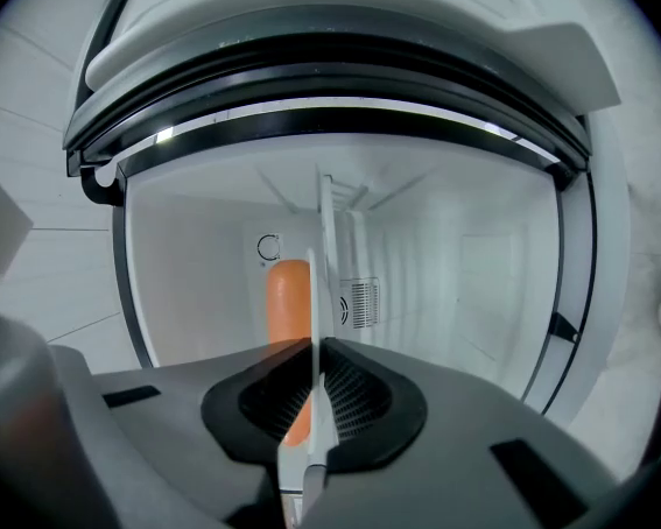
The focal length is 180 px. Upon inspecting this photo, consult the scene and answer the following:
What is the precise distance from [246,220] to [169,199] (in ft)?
0.56

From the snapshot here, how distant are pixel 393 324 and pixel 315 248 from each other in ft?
0.70

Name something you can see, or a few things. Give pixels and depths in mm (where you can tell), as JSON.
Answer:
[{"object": "sausage", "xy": [288, 301], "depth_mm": 128}, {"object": "plate", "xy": [316, 295]}]

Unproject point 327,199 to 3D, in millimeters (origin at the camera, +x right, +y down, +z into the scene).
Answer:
(-2, -50, 130)

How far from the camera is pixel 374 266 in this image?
317 millimetres

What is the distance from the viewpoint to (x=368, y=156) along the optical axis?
0.340ft

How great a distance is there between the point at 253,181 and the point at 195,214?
0.294 ft

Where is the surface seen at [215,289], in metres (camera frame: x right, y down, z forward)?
(-0.146, 0.034, 0.197)

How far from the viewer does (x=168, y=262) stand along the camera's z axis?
12.3 centimetres

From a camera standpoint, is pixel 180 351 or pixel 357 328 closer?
pixel 180 351

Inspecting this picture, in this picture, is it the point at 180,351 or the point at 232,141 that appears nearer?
the point at 232,141

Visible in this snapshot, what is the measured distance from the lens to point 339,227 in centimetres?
29.9

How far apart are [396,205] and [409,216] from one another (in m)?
0.09

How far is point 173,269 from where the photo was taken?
0.13 meters

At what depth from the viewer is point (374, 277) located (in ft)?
1.05

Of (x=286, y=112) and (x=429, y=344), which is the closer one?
(x=286, y=112)

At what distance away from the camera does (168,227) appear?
0.12 meters

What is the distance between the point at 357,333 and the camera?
1.083 feet
